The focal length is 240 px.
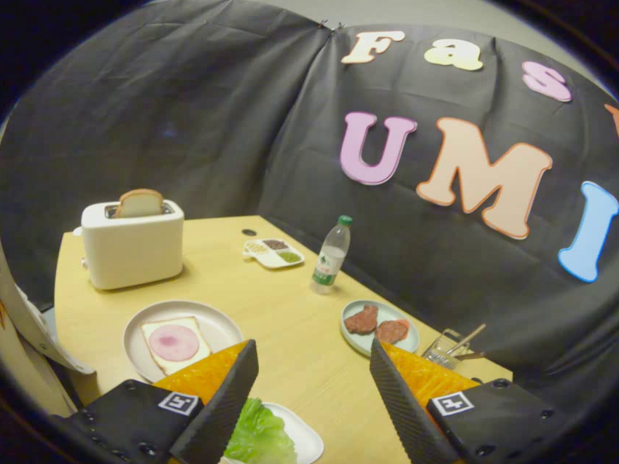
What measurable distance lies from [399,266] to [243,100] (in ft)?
3.312

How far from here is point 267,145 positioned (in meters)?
1.045

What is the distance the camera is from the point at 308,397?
11.33 inches

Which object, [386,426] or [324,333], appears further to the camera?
[324,333]

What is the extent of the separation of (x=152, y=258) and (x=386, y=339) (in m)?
0.527

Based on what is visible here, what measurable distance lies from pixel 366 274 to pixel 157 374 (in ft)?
2.374

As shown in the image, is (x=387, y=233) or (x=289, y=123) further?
(x=289, y=123)

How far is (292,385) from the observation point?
30.6 cm

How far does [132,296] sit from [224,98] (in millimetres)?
938

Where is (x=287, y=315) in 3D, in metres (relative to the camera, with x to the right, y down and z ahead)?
(-0.049, 0.204, 0.481)

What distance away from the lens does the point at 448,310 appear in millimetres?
599

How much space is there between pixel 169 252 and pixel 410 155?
71.0 centimetres

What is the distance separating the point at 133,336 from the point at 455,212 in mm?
796

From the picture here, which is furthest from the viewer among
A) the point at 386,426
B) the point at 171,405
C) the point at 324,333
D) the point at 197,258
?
the point at 197,258

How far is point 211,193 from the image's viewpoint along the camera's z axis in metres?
1.021

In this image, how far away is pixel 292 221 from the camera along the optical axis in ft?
3.445

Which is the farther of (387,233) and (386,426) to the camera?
(387,233)

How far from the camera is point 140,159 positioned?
2.459ft

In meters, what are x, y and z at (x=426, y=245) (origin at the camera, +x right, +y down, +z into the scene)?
(0.346, 0.041, 0.647)

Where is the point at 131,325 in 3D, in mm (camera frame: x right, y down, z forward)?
(-293, 161, 277)

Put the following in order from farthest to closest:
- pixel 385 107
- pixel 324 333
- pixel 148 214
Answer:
1. pixel 385 107
2. pixel 324 333
3. pixel 148 214

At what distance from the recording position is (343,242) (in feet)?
1.827

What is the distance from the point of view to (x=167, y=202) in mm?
470
